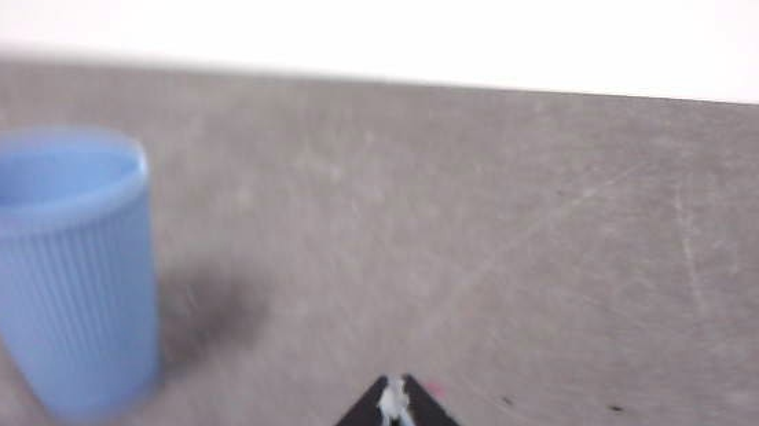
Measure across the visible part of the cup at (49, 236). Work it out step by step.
Real span ≈ 12.9 cm
Edges: (42, 133), (64, 418)
Span in pixels = √((64 - 42)² + (418 - 133)²) = 286 px
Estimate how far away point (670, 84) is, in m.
0.690
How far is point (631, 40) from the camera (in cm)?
66.8
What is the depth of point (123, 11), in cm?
71.7
